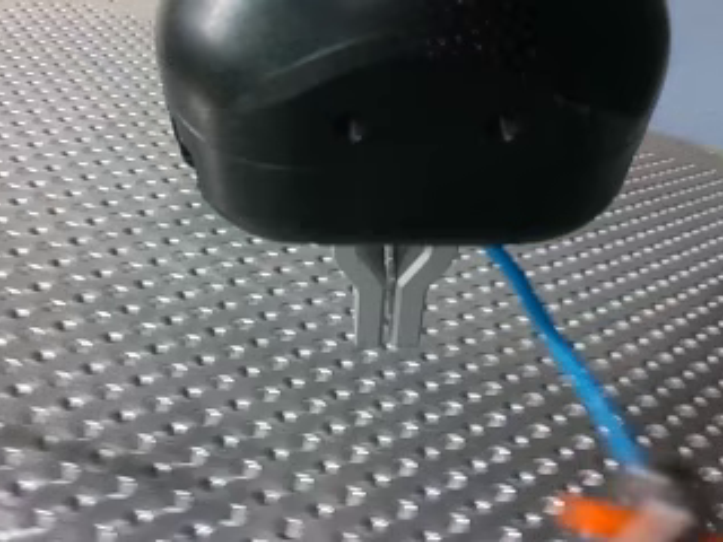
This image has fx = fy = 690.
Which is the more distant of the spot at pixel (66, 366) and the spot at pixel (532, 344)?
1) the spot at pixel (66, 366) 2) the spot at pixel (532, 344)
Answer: 2)
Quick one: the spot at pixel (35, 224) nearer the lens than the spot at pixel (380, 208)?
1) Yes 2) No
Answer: 2)
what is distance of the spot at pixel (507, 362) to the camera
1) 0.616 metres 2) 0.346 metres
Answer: 2)
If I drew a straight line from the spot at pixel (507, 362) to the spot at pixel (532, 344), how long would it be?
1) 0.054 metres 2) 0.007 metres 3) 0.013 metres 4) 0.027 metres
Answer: 4)
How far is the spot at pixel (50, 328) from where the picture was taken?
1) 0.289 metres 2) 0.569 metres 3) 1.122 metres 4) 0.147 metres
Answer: 1)
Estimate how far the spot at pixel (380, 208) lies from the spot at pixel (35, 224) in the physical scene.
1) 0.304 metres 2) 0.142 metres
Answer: 1)
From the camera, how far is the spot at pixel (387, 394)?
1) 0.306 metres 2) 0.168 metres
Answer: 1)
